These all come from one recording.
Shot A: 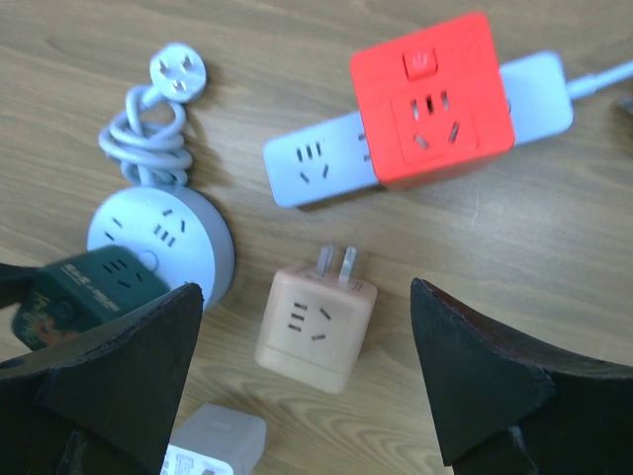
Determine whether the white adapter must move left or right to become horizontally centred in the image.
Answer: right
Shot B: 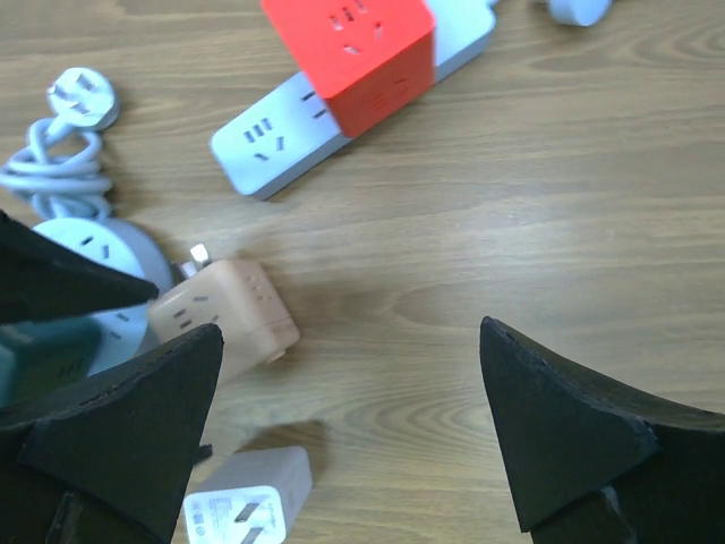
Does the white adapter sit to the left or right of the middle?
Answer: left
